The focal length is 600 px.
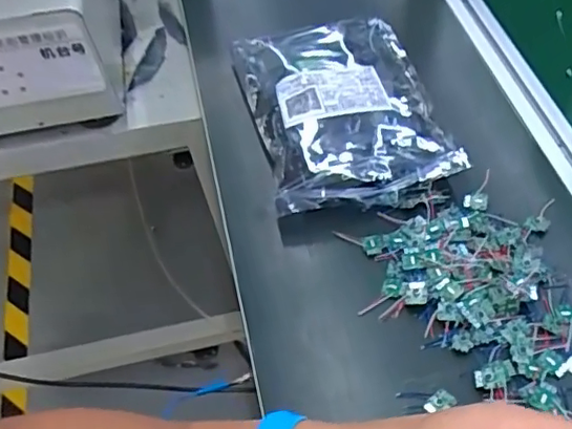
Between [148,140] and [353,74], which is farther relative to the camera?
[148,140]

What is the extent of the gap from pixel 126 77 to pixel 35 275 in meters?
0.83

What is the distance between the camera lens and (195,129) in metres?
0.76

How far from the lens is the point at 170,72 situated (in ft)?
2.63

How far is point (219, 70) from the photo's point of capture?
671 millimetres

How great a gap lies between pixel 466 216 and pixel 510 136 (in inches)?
4.73

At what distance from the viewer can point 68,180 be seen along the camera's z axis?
1.57 metres

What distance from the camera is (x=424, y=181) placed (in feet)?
1.67

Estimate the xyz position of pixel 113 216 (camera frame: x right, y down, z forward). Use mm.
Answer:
(-388, 11, 1456)

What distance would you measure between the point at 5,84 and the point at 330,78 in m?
0.34

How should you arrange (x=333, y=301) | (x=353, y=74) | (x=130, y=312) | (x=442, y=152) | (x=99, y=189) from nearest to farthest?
(x=333, y=301), (x=442, y=152), (x=353, y=74), (x=130, y=312), (x=99, y=189)

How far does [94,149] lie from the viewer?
771 millimetres

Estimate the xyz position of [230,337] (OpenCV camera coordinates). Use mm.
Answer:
(-103, 237, 1152)

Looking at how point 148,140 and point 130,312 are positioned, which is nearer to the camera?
point 148,140

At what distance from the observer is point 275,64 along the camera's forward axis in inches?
24.83

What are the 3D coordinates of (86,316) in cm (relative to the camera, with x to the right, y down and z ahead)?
(-42.7, 22.7, 136.0)

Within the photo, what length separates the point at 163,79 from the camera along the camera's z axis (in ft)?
2.62

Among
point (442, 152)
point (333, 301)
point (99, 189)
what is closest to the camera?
point (333, 301)

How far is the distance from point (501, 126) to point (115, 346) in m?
0.85

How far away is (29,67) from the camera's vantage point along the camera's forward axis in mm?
672

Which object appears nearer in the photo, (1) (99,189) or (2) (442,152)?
(2) (442,152)

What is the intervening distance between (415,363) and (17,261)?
51.53 inches

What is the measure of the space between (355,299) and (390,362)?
6.1 cm
